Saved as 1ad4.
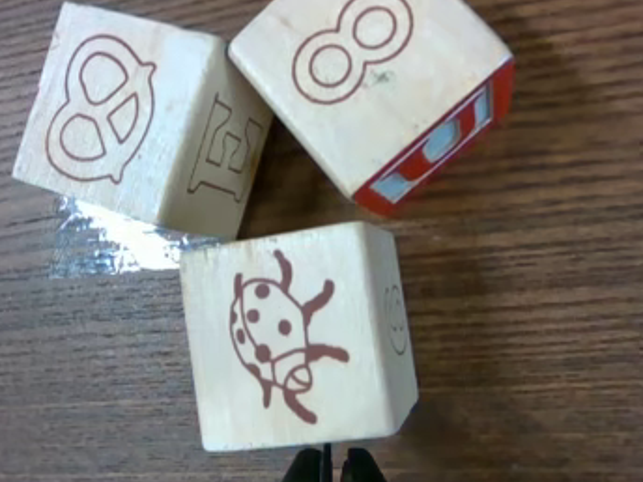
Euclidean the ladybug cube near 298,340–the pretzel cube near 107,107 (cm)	4.7
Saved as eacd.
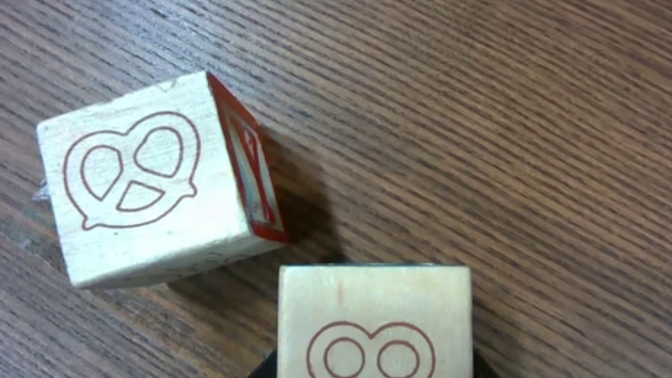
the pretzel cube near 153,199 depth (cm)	7.8
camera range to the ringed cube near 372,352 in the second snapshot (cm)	7.0
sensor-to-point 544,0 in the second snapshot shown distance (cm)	10.6
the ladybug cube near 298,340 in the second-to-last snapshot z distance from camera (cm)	8.4
